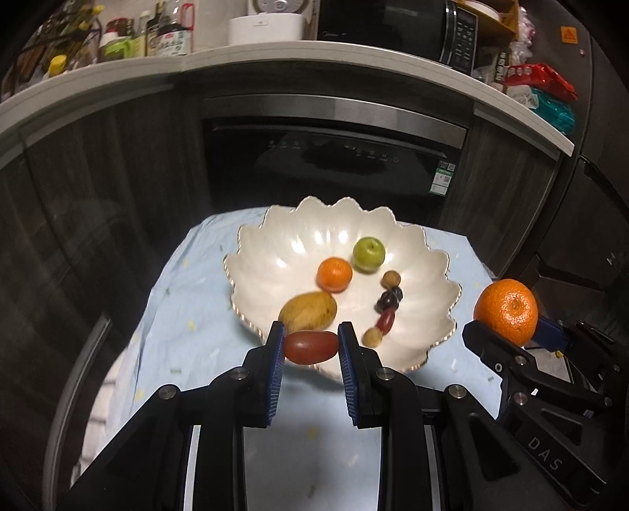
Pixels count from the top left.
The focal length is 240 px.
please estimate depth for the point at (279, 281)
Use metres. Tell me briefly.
Approximately 0.322 metres.
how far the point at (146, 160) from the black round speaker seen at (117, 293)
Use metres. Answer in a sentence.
I can't find the black round speaker in this picture.
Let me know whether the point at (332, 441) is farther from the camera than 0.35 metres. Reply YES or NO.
NO
